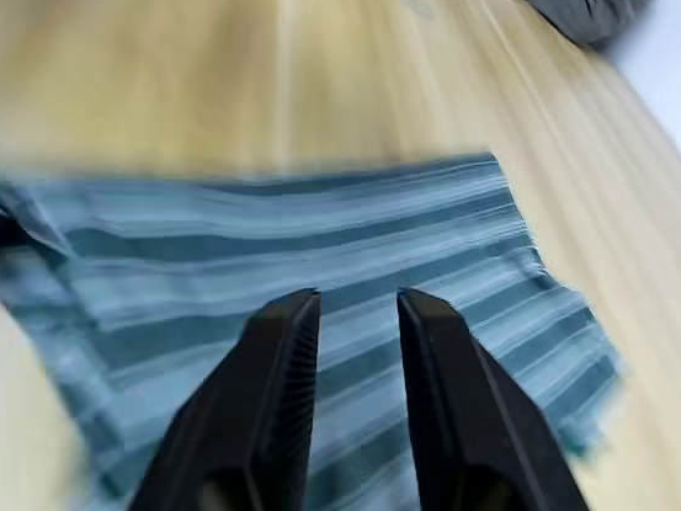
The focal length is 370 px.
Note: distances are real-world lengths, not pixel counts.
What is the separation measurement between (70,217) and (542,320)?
270 mm

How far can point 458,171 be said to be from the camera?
0.30m

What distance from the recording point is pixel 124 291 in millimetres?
149

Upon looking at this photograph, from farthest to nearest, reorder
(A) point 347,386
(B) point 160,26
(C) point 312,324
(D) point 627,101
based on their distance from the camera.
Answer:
(D) point 627,101 > (B) point 160,26 > (A) point 347,386 > (C) point 312,324

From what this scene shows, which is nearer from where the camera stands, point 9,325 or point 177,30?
point 9,325

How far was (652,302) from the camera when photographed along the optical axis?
1.125ft

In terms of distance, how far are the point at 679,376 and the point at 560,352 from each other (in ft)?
0.51

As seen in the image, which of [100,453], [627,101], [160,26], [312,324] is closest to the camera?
[312,324]

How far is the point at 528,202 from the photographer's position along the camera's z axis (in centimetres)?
33.1

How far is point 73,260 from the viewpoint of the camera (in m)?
0.15

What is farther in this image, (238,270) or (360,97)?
(360,97)

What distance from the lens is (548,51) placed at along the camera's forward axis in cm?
65.1

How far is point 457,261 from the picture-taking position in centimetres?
24.4

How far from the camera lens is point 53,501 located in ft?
0.37

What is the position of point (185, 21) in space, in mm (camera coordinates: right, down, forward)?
(-101, -153, 255)

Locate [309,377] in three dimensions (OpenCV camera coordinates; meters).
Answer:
(-0.007, 0.027, 0.082)

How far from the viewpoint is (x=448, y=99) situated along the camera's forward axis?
0.37m

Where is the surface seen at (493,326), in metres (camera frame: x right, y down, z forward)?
(0.095, 0.044, 0.226)

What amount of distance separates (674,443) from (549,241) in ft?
0.55

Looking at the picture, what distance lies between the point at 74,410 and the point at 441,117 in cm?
33.2

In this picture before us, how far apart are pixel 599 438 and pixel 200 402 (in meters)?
0.25

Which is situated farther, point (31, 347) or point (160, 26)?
point (160, 26)

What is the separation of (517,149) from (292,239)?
0.969 feet
